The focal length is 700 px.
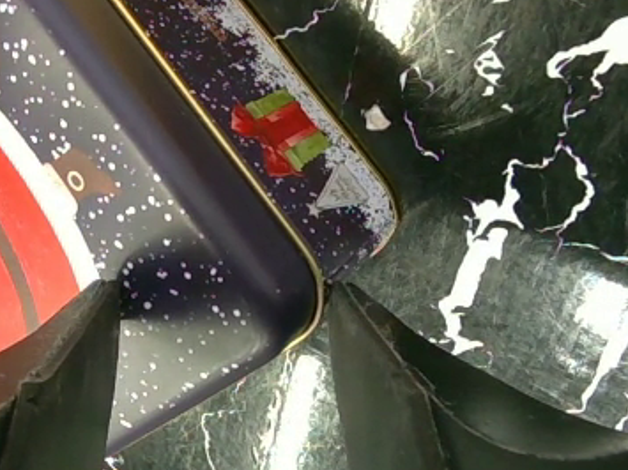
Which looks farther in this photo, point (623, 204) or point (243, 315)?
point (623, 204)

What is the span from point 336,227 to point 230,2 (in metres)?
0.063

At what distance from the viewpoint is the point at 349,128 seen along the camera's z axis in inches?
6.95

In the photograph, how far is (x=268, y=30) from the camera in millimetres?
176

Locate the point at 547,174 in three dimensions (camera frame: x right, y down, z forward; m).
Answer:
(0.051, -0.014, 0.158)

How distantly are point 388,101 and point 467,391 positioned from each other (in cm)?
9.5

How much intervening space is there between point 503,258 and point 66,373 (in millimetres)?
110

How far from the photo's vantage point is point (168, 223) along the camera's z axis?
0.131 meters

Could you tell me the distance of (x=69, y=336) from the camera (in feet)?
0.348

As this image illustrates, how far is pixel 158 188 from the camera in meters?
0.129

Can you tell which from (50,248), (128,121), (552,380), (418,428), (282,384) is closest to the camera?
(418,428)

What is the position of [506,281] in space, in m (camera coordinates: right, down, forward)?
(0.045, 0.011, 0.172)

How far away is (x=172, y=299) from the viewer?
5.45 inches

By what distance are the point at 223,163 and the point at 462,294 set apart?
77 millimetres

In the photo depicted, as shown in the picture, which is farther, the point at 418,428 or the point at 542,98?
the point at 542,98

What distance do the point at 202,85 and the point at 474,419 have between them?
89 millimetres

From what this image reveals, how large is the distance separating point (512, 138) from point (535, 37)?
22mm

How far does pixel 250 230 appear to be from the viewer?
0.425 feet

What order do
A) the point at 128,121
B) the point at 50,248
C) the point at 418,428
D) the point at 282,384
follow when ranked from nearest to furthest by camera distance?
the point at 418,428
the point at 128,121
the point at 50,248
the point at 282,384

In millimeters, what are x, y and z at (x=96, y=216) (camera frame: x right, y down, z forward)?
(-45, -4, 139)

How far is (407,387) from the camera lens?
0.090m

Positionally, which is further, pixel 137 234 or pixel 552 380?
pixel 552 380

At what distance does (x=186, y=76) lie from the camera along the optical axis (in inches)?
5.40
